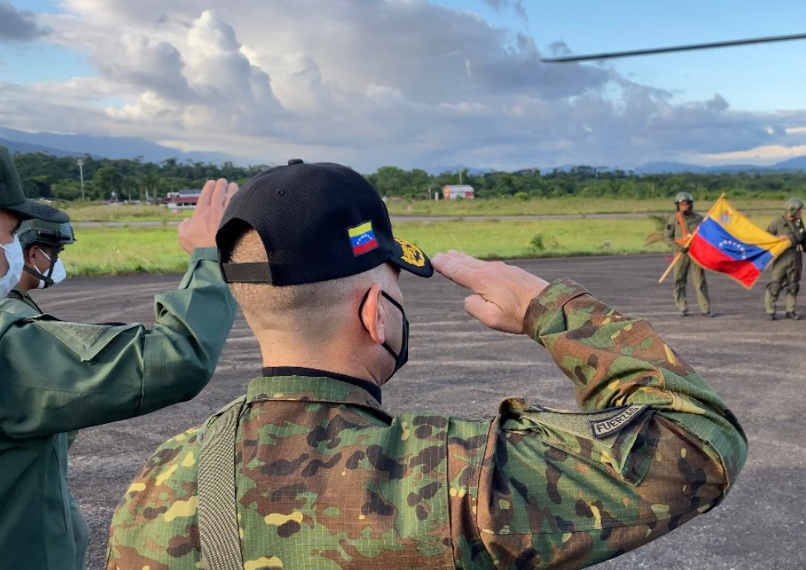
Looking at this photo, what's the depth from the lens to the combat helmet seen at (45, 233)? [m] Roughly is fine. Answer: Approximately 4.3 metres.
